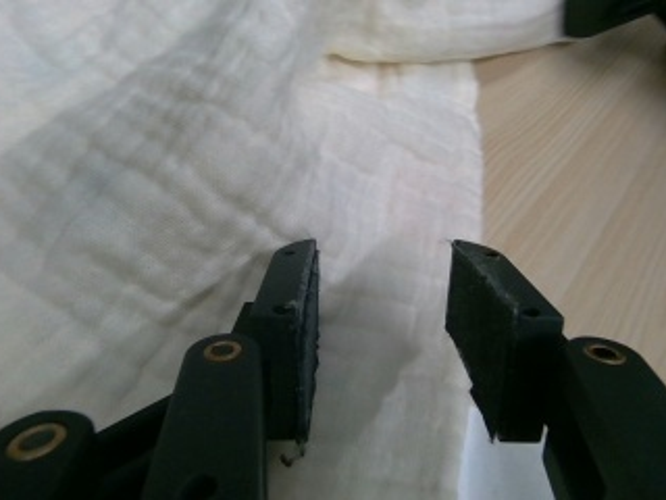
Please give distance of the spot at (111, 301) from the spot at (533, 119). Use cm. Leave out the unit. 16.8
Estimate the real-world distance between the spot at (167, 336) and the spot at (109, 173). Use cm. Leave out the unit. 4.1
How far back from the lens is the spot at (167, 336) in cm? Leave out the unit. 10.0
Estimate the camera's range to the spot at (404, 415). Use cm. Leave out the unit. 11.1
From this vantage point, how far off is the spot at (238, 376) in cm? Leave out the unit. 6.2
